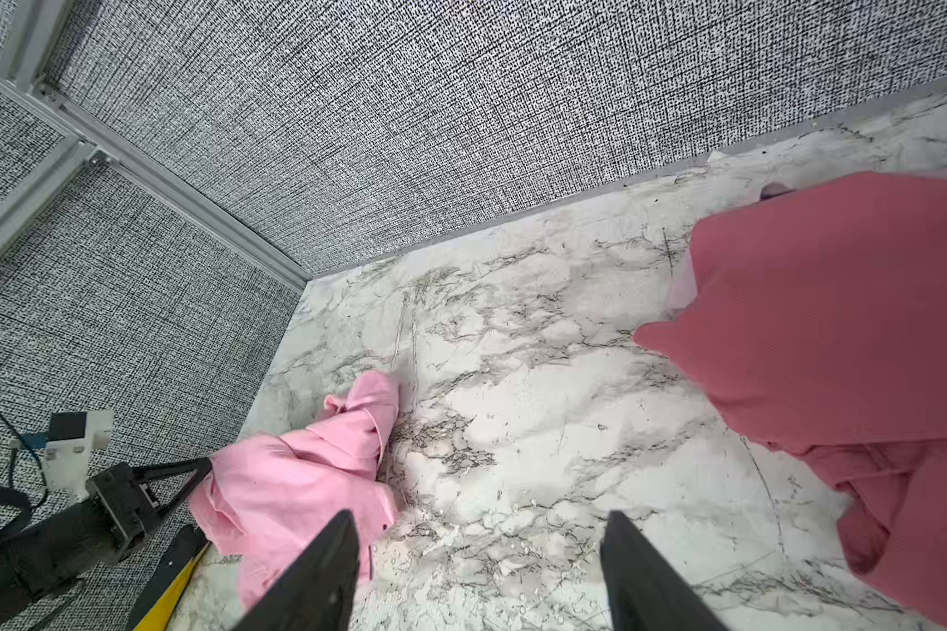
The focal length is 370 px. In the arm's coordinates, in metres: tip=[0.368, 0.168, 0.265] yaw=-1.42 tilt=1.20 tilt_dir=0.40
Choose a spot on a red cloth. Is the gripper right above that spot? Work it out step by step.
Red cloth: at (851, 337)
Spot straight below the gripper: (664, 594)
Error right in the picture: about 0.140 m
Error up in the picture: about 0.096 m
Picture right, in the arm's axes = (cos(yaw), sin(yaw)) = (cos(-1.42), sin(-1.42)) = (0.150, -0.989)
Picture up, in the arm's axes = (-sin(yaw), cos(yaw)) = (0.989, 0.150)
Move = error right * picture right + error up * picture up = 0.140 * (0.150, -0.989) + 0.096 * (0.989, 0.150) = (0.116, -0.124) m
New position = tip + move = (0.368, 0.168) + (0.116, -0.124) = (0.484, 0.044) m
Distance to move = sqrt(0.116^2 + (-0.124)^2) = 0.170 m
Lined up (within 0.02 m)? 0.170 >= 0.02, so no
